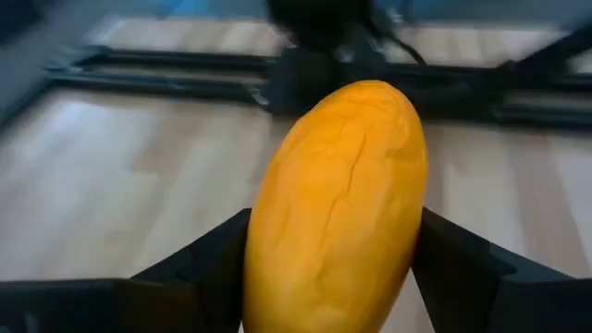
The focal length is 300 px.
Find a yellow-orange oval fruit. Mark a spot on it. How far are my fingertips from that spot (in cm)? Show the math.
Where the fingertips would meet: pixel (326, 221), depth ≈ 11.0 cm
Yellow-orange oval fruit: pixel (338, 203), depth ≈ 7.4 cm
Forward = object depth − fingertip depth = 7.4 − 11.0 = -3.6 cm
Right of the fingertips ≈ 0.0 cm
Down from the fingertips ≈ -1.1 cm
Straight-line distance = √(forward² + right² + down²) = √((-3.6)² + 0.0² + (-1.1)²) = 3.8 cm
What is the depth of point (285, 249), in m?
0.07
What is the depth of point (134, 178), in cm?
29.0
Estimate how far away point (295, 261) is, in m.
0.07
